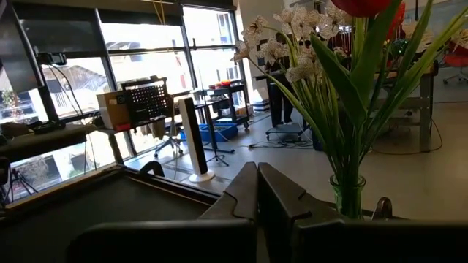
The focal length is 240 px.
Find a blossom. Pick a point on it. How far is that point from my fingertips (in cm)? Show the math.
Where the fingertips would meet: pixel (261, 172), depth ~ 10.9 cm
Blossom: pixel (252, 32), depth ~ 23.2 cm
Ahead = object depth - fingertip depth = 23.2 - 10.9 = 12.3 cm
Right of the fingertips ~ 0.3 cm
Down from the fingertips ~ -11.6 cm
Distance = sqrt(ahead**2 + right**2 + down**2) = sqrt(12.3**2 + 0.3**2 + (-11.6)**2) = 16.9 cm
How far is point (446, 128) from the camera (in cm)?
301.1
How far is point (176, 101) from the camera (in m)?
2.60
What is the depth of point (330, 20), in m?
0.22
